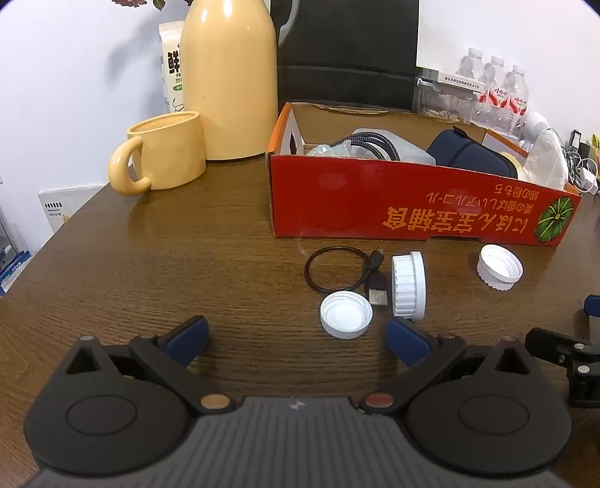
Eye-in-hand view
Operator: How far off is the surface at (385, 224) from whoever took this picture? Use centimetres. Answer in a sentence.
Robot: The surface at (385, 224) is at a depth of 21 cm.
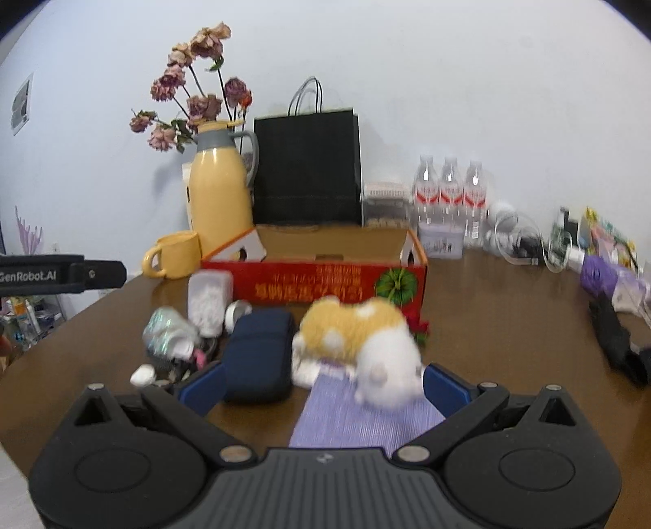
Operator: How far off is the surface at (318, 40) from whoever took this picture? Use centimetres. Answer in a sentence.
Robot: The surface at (318, 40) is at a depth of 60 cm.
